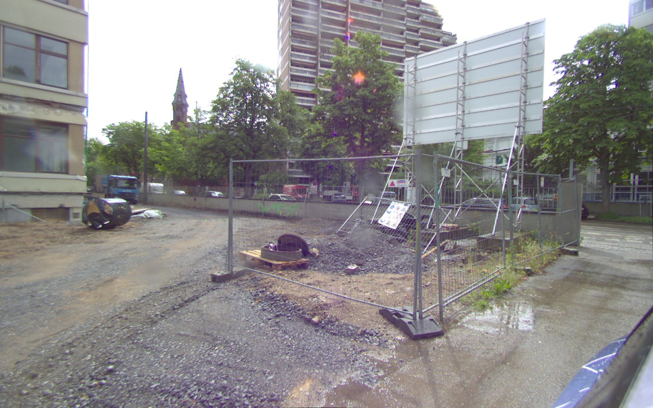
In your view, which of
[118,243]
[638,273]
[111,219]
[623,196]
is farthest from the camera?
[623,196]

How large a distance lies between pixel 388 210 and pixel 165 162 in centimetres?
3144

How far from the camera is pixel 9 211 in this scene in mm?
16188

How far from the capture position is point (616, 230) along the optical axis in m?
16.3

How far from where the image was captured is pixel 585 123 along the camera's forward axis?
2590 centimetres

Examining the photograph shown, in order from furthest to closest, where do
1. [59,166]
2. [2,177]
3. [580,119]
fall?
[580,119], [59,166], [2,177]

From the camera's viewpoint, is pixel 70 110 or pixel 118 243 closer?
pixel 118 243

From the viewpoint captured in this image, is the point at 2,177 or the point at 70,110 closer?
the point at 2,177

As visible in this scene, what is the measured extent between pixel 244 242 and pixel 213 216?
12.0 m

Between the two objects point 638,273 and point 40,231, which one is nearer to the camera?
point 638,273

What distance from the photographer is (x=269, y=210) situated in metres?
21.2

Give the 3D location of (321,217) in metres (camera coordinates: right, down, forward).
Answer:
(-0.03, 0.89, 17.96)

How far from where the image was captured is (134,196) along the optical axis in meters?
35.5

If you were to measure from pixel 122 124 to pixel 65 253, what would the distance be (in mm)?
51550

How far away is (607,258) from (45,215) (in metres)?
23.0

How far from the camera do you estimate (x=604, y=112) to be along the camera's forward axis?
23186 mm

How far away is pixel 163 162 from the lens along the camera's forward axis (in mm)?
36213

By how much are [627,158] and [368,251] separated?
27.3 m

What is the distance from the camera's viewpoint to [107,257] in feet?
24.9

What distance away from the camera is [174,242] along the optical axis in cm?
991

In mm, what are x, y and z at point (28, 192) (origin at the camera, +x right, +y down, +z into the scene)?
(-14419, -338, 16567)

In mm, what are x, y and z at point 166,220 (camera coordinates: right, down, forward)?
(-7879, 985, 17078)

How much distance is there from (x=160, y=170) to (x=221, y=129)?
44.7 ft
